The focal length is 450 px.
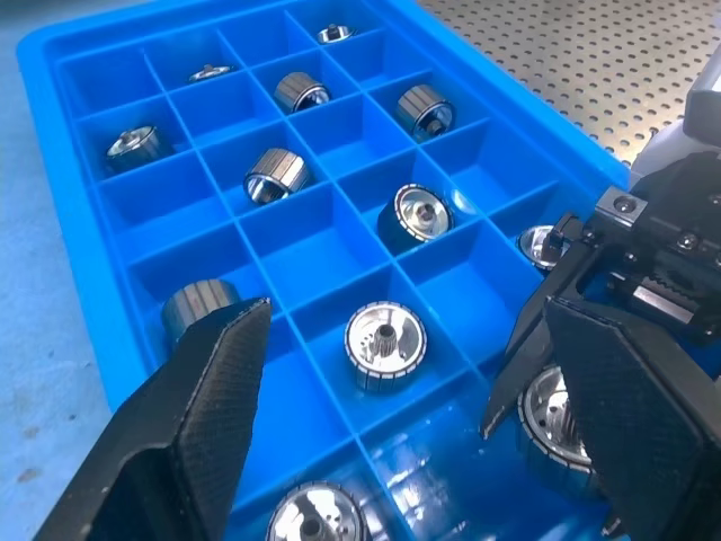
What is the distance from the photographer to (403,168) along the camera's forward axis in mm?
242

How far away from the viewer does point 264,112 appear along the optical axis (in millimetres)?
276

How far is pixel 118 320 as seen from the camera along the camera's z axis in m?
0.16

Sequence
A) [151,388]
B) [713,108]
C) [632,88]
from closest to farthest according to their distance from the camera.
[151,388] → [713,108] → [632,88]

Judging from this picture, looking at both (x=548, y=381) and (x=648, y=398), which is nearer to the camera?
(x=648, y=398)

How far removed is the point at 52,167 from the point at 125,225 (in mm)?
41

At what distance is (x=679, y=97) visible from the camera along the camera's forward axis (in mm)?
341

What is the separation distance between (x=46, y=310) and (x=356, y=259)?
16.0 cm

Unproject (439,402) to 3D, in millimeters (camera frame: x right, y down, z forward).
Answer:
(32, 54, 182)

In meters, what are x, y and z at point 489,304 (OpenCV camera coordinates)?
(0.063, 0.016, 0.218)

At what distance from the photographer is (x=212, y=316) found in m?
0.08

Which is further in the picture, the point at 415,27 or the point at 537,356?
the point at 415,27

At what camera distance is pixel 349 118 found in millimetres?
270

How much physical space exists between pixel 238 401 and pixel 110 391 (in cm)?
9.1

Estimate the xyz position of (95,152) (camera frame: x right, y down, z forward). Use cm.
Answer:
(-14.5, -6.5, 23.8)

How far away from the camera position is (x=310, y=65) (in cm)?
29.2

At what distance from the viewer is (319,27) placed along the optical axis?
1.072 ft

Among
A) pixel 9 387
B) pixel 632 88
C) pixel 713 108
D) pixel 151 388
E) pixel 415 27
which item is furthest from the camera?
pixel 632 88

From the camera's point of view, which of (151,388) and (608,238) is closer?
(151,388)

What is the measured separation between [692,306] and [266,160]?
0.20 metres

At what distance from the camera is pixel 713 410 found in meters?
0.06

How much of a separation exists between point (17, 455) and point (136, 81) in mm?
227

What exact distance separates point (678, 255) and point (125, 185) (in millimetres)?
240
